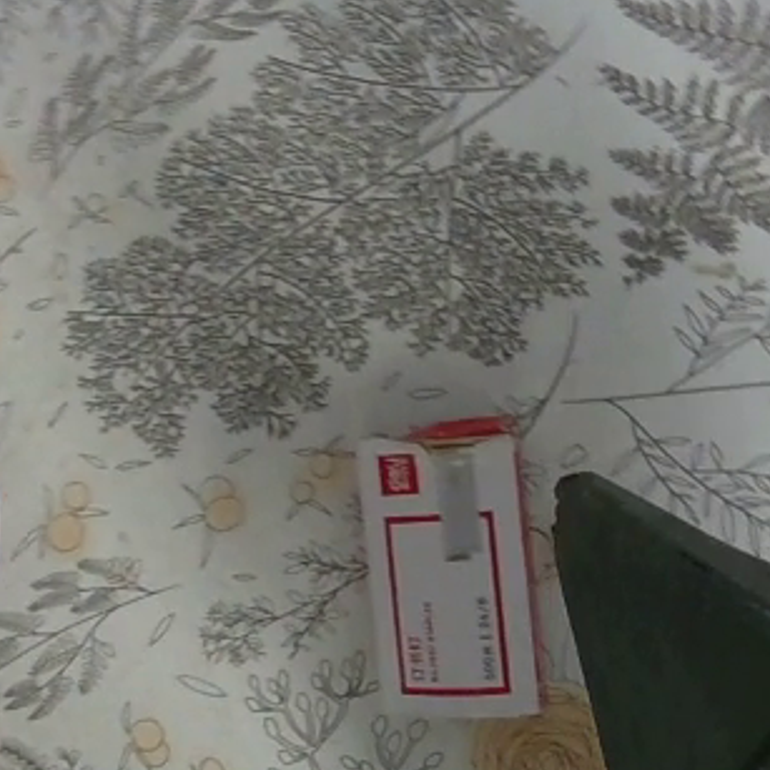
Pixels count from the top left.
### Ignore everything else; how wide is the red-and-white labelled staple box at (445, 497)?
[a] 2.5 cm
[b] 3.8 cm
b

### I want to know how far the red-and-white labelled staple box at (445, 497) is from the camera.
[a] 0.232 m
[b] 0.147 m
a

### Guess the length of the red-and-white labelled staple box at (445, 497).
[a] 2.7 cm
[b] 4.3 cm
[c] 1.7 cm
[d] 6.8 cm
d

